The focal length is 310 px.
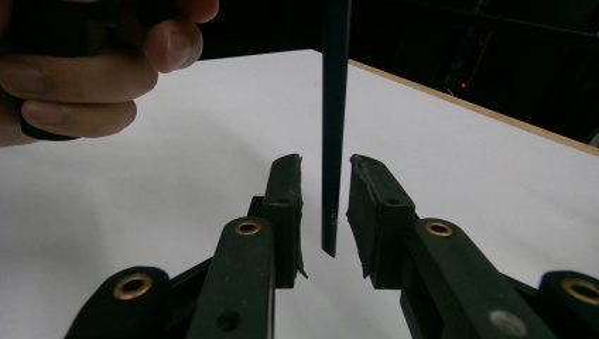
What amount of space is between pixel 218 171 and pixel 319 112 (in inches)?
6.30

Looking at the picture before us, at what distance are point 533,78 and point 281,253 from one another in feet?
5.85

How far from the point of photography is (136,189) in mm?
212

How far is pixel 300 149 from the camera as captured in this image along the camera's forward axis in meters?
0.28

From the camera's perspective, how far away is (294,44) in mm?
1416

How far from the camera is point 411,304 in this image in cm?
7.0

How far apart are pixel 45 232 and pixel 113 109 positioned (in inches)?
4.01

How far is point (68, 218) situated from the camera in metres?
0.18

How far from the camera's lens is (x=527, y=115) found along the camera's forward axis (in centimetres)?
143.8

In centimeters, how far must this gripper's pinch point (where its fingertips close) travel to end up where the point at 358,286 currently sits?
8.2

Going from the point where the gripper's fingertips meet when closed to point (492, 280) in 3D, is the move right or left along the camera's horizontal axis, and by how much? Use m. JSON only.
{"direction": "right", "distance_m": 0.025}

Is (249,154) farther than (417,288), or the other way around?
(249,154)

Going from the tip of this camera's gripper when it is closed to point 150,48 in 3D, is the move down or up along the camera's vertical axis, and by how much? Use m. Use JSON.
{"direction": "up", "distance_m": 0.048}

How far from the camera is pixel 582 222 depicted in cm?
23.2

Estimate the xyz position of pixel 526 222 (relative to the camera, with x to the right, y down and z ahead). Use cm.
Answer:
(16.8, 3.9, 22.5)

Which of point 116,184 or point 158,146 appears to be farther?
point 158,146

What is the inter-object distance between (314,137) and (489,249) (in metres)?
0.17

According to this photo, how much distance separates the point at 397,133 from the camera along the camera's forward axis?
13.04 inches

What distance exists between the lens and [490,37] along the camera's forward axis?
1.67m

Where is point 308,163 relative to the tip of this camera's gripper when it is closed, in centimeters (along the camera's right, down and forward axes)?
(0.0, -1.2, 15.1)

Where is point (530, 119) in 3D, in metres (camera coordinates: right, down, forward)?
(1.101, -0.237, 1.448)

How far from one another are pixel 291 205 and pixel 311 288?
0.10m

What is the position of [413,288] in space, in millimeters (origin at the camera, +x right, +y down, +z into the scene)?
(27, 28, 72)

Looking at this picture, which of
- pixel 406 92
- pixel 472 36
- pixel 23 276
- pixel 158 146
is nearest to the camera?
pixel 23 276

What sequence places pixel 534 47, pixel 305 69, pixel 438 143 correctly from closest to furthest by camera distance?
pixel 438 143
pixel 305 69
pixel 534 47

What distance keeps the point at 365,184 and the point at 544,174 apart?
295 mm

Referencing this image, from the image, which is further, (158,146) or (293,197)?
(158,146)
